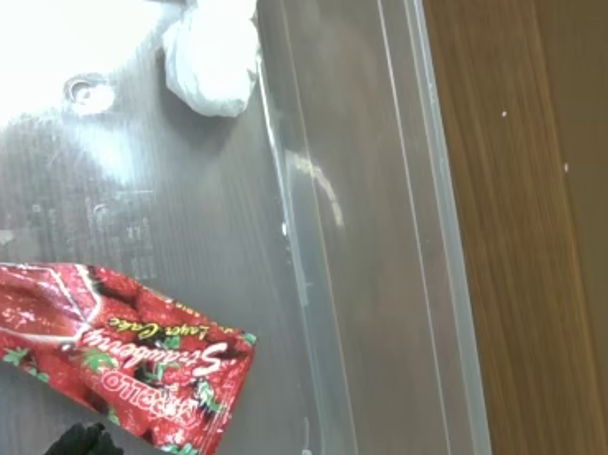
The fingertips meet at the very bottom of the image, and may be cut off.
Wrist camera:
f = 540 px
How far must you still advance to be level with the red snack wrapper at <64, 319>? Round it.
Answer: 9 centimeters
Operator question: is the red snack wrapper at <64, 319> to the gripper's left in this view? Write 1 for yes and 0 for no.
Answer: 1
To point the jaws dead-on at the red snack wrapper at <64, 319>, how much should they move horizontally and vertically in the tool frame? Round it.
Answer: left 11 centimeters; down 3 centimeters
